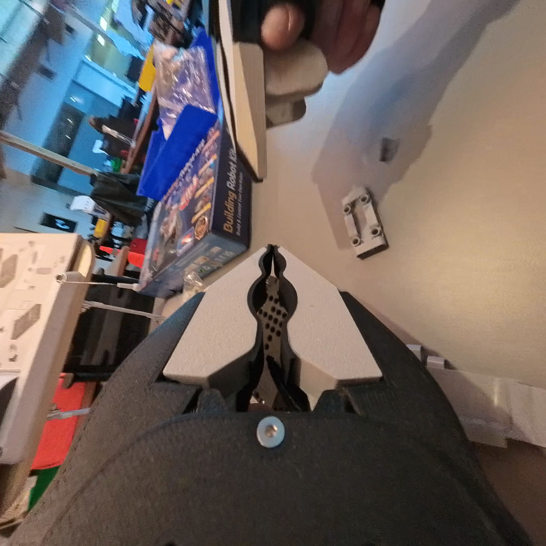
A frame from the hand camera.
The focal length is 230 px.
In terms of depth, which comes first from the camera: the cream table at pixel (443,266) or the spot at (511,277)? the spot at (511,277)
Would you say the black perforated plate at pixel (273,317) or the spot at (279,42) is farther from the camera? the black perforated plate at pixel (273,317)
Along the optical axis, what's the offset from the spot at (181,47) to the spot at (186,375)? around -230.6 cm
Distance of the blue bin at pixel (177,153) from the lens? around 43.3 cm
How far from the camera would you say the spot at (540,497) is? around 9.5 cm
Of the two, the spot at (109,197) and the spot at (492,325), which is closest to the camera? the spot at (492,325)
